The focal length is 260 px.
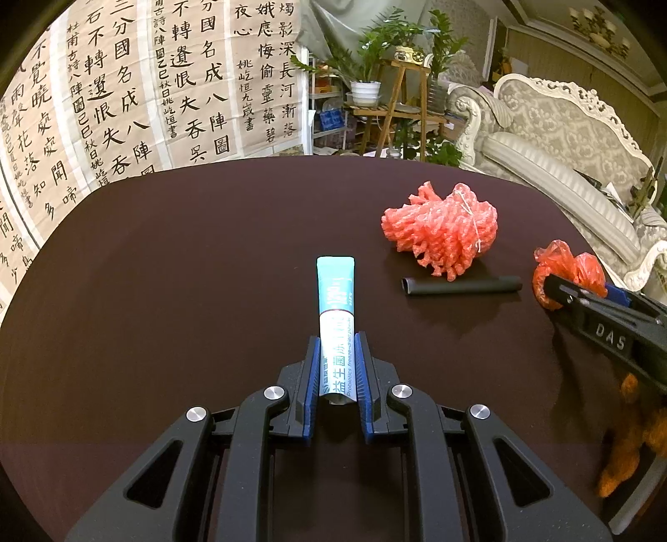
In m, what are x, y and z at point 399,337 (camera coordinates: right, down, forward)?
(0.034, 0.030, 0.132)

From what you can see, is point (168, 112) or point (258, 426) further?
point (168, 112)

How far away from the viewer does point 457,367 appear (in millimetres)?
120

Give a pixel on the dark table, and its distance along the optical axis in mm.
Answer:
(188, 271), 155 mm

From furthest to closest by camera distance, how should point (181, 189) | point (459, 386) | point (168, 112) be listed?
point (168, 112) > point (181, 189) > point (459, 386)

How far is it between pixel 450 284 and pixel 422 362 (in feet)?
0.178

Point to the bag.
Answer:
(584, 267)

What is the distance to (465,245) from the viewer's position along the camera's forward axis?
0.134m

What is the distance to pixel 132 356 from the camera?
110mm

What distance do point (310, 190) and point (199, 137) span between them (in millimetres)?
806

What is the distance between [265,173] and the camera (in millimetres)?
246

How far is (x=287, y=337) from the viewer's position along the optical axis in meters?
0.129

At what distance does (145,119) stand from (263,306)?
88.9 centimetres

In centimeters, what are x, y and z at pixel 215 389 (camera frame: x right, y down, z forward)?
(-5.9, 5.3, 10.7)

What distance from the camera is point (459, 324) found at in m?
0.137

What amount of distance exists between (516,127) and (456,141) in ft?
2.161

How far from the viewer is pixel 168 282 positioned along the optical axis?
0.148 m

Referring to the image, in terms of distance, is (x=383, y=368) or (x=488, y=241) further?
(x=488, y=241)

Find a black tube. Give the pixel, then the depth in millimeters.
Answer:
(461, 286), 149 millimeters

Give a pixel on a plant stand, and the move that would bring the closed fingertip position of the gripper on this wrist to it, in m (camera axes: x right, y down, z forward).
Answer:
[400,104], offset (0.332, -0.951, 0.940)

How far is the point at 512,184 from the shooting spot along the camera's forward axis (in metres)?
0.288
